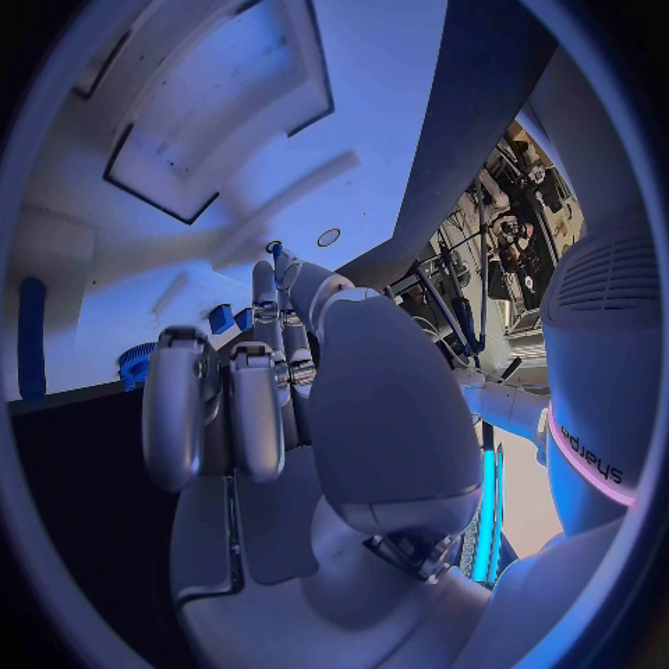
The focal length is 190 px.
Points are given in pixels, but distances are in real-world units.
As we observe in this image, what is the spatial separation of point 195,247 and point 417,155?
0.166 m

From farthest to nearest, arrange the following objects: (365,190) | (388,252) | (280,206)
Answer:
(388,252), (365,190), (280,206)

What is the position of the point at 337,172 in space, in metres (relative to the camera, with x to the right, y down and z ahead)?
(0.005, -0.078, 0.097)

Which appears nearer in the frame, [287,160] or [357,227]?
[287,160]

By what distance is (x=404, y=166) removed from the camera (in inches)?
4.64

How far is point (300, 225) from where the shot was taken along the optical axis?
123mm

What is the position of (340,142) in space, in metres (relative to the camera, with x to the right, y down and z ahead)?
(0.006, -0.081, 0.080)

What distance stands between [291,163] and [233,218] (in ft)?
0.136

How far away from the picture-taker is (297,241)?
14.0 centimetres

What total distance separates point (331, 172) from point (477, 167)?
7.88 inches

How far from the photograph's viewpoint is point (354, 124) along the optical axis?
0.072 metres

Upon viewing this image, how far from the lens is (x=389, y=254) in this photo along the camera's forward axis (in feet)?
1.038

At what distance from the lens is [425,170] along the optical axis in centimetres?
13.4

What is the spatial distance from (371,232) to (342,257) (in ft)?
0.144

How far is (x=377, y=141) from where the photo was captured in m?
0.087

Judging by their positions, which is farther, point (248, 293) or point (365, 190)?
point (248, 293)

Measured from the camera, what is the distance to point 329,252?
0.189 metres

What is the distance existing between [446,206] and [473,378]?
1.199ft

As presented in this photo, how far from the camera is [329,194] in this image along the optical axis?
4.32 inches

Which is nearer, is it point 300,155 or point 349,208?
point 300,155

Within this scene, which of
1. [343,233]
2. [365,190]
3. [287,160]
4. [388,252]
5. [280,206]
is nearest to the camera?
[287,160]

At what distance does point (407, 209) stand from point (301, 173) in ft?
0.512

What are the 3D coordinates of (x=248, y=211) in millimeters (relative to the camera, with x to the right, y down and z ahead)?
(-46, -57, 93)
